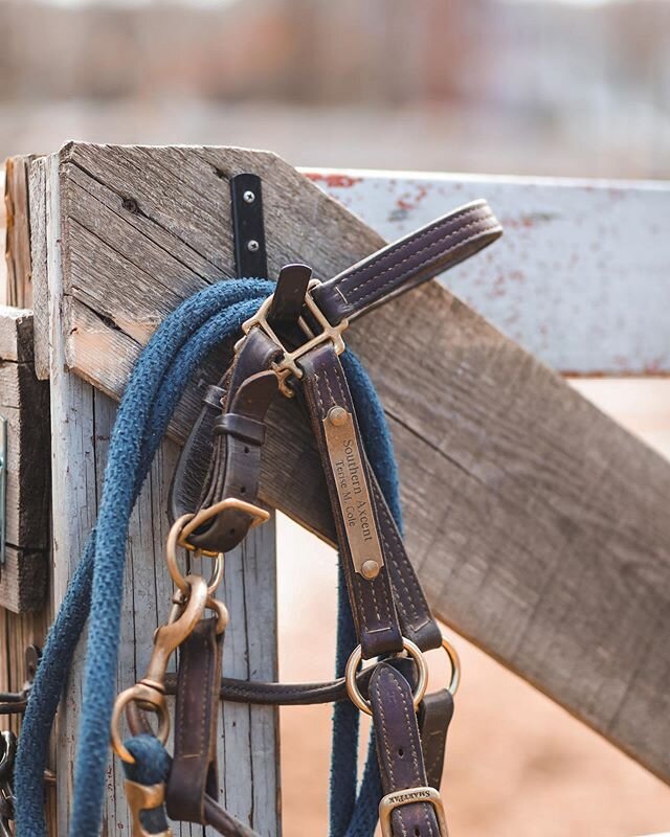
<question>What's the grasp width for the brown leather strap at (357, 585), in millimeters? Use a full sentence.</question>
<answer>The physical width of the brown leather strap at (357, 585) comes out to 24 mm.</answer>
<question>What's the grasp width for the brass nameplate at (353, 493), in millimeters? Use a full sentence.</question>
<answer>The physical width of the brass nameplate at (353, 493) comes out to 17 mm.</answer>
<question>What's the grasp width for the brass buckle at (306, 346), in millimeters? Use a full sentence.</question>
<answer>The physical width of the brass buckle at (306, 346) comes out to 58 mm.</answer>
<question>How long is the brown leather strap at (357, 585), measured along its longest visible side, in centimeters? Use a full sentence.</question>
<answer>In real life, the brown leather strap at (357, 585) is about 17 cm long.</answer>
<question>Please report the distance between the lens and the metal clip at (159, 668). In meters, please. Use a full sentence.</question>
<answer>From where the picture was taken, the metal clip at (159, 668) is about 0.78 m away.</answer>
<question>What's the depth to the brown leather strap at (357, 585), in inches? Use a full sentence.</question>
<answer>From where the picture was taken, the brown leather strap at (357, 585) is about 33 in away.</answer>
